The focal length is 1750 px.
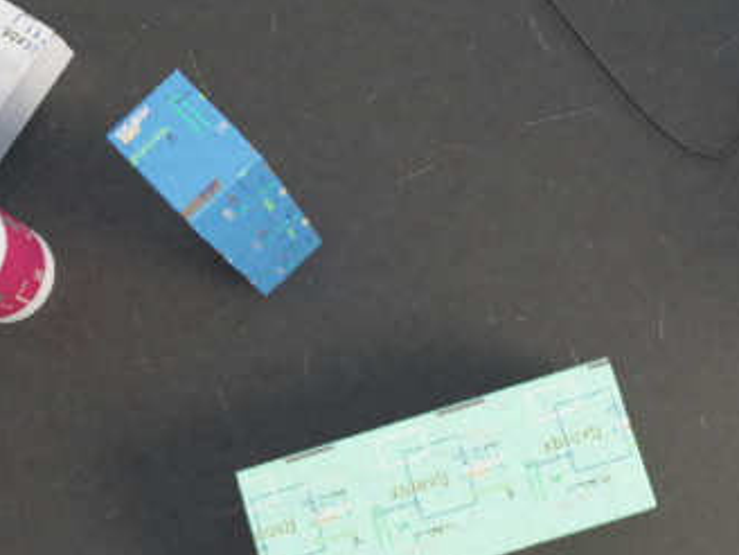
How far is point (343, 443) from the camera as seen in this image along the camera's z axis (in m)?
0.718

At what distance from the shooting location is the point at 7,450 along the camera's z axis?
82.9 cm

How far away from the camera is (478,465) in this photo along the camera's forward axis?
71.1 cm

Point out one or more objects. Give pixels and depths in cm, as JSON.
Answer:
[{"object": "box", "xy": [444, 490], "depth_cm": 71.1}]

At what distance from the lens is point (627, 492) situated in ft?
2.309

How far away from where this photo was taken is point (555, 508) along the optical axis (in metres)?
0.706

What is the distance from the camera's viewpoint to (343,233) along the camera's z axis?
2.720 feet

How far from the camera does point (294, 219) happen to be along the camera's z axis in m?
0.757

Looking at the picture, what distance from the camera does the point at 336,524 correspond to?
71.3cm
